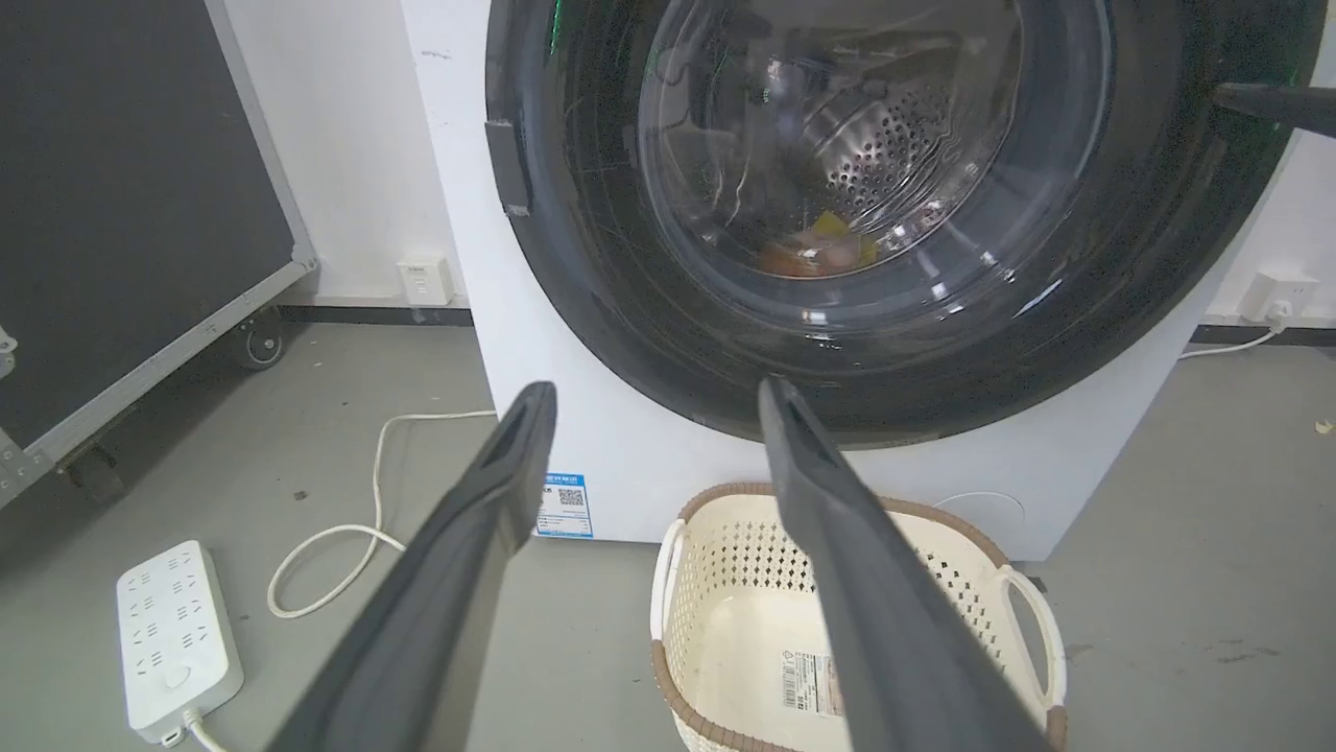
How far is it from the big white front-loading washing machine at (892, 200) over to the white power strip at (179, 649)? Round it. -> 85 centimetres
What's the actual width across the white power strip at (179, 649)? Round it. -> 11 centimetres
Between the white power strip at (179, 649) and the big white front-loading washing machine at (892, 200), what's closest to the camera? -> the big white front-loading washing machine
